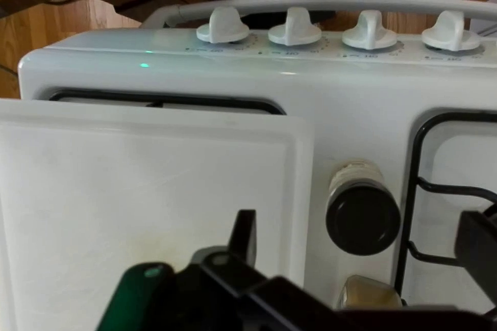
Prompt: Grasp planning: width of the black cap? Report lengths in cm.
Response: 4.5 centimeters

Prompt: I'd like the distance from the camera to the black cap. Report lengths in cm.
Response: 23.1 centimeters

